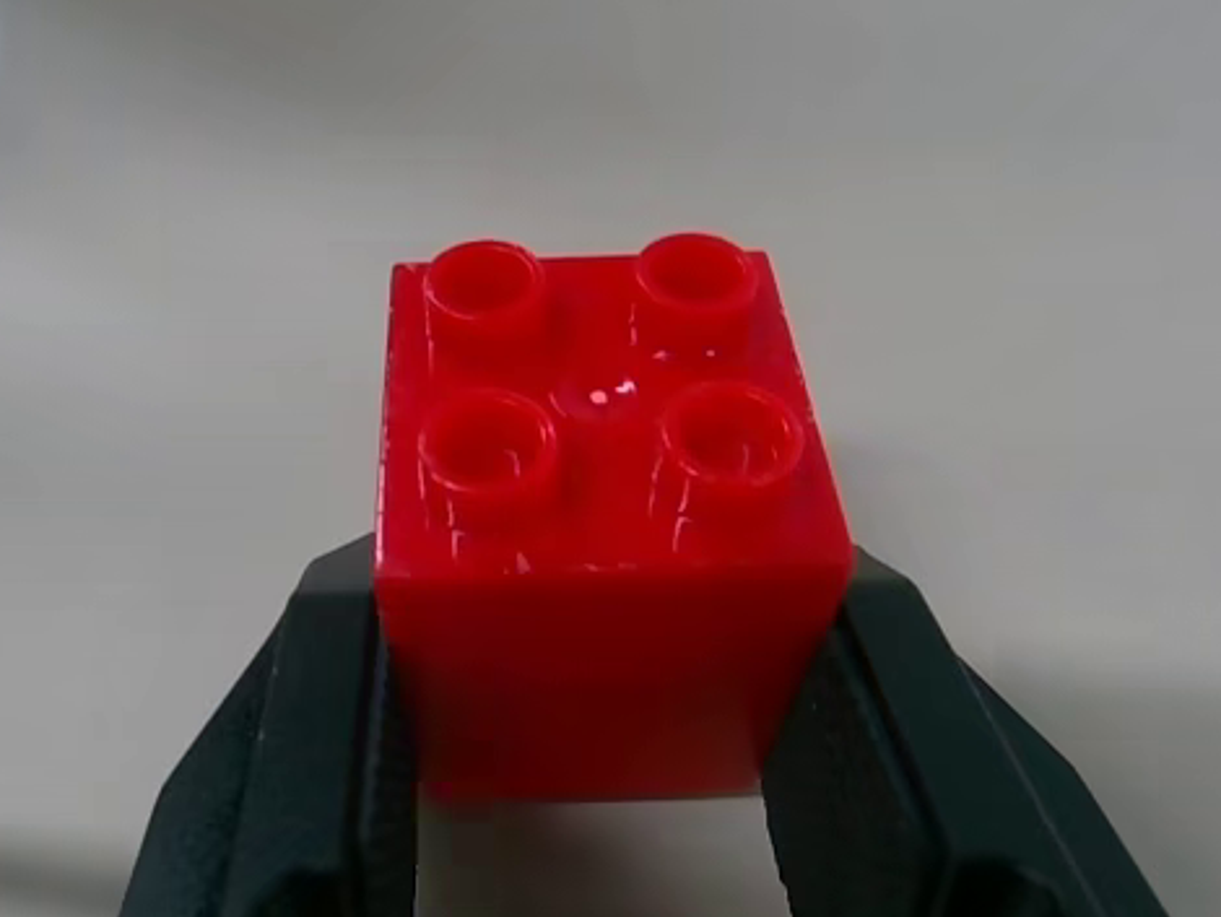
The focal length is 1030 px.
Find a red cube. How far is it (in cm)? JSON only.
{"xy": [611, 554], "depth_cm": 6.7}
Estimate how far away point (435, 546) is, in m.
0.069
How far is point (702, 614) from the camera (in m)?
0.069
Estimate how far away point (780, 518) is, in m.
0.068
